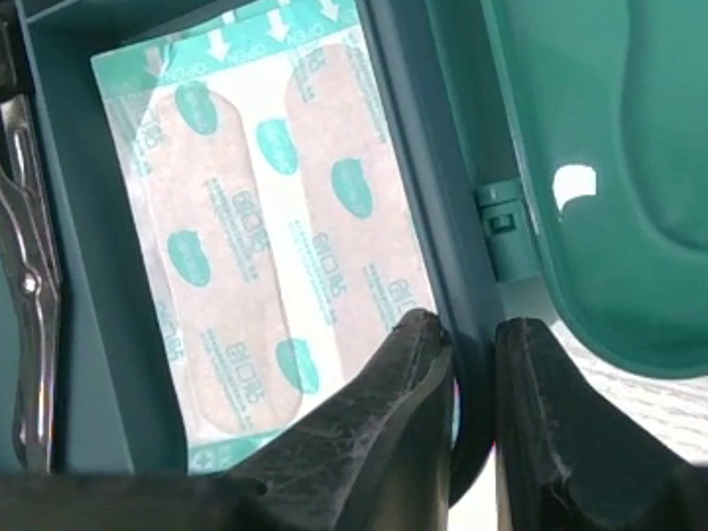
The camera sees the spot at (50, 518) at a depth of 3.5 centimetres.
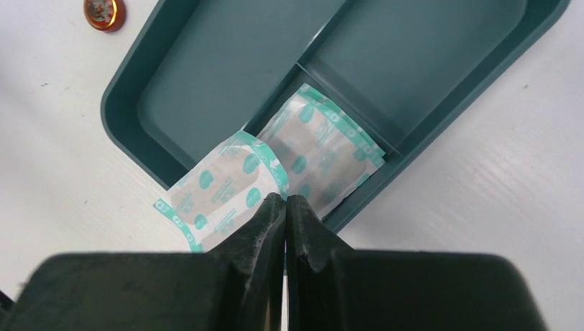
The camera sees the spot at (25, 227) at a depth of 25.4 centimetres.
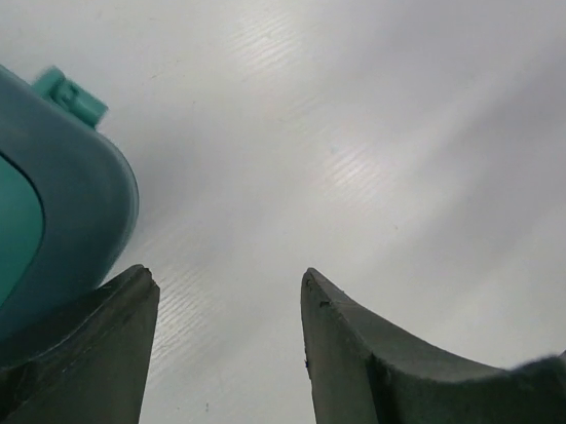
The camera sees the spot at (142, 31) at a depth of 25.2 centimetres.
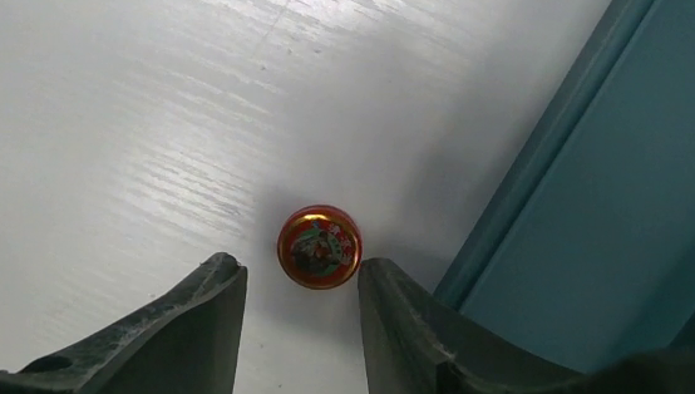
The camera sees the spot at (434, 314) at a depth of 10.0 centimetres.
